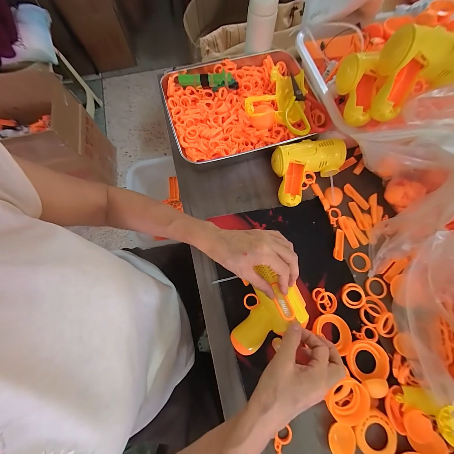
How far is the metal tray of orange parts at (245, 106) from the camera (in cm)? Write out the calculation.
Edge pixels: (177, 146), (324, 107)
True size ≈ 31.6 cm
Size in the image = √((324 - 177)² + (146 - 107)²) = 152 px
Focal length ≈ 210 px
Distance from the camera = focal length · true size / size in the image = 210 · 31.6 / 152 = 43.7 cm
